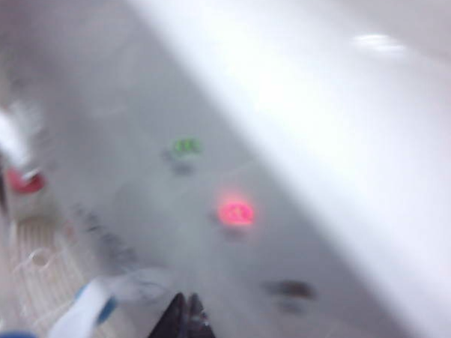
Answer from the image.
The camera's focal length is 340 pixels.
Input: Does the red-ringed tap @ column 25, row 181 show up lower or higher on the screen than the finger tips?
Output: higher
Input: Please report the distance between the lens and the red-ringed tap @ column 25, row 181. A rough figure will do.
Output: ~237mm
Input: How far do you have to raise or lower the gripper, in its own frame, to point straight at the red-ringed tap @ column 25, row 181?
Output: down 54mm
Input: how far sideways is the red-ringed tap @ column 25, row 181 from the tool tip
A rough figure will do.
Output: left 126mm
